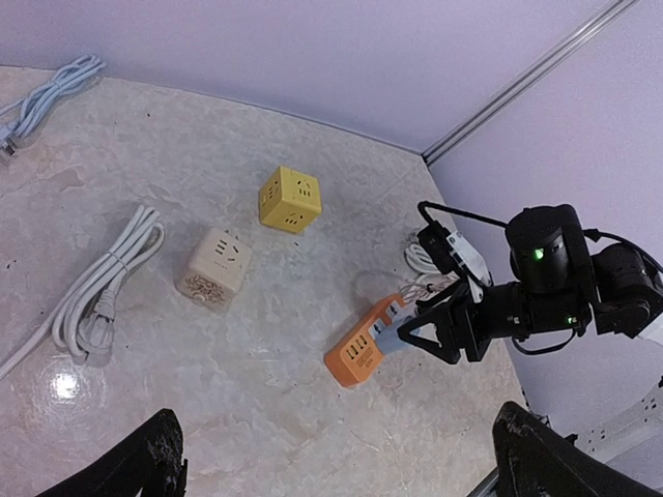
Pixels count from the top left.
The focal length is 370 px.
[request] Going sideways from the right border of the picture to the orange power strip, would the path cross the white plug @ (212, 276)'s horizontal position?
[reply] no
[request] Suppose the white plug gets flicked horizontally so it leaves the picture as soon as possible. Does it go right or left?
[reply] left
